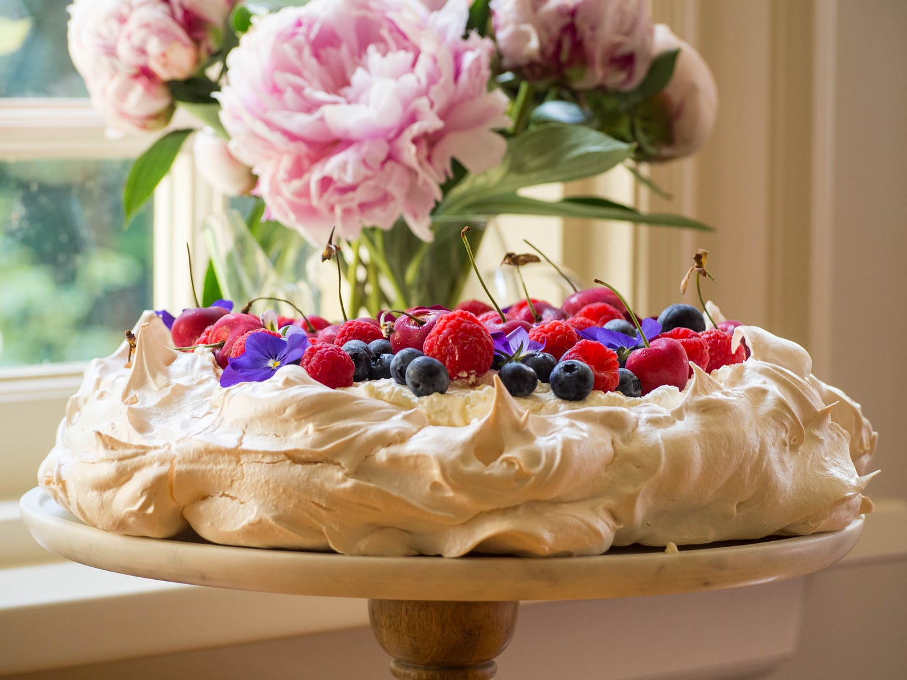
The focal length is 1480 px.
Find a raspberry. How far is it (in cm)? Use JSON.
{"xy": [461, 345], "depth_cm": 47.7}
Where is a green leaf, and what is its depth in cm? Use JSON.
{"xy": [582, 211], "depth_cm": 70.9}
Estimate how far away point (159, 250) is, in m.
0.921
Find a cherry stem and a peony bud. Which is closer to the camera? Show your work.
Cherry stem: at (478, 274), depth ≈ 48.1 cm
Peony bud: at (685, 98), depth ≈ 73.1 cm
Depths: 48.1 < 73.1
Answer: cherry stem
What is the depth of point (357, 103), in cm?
61.2
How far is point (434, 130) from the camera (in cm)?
61.9
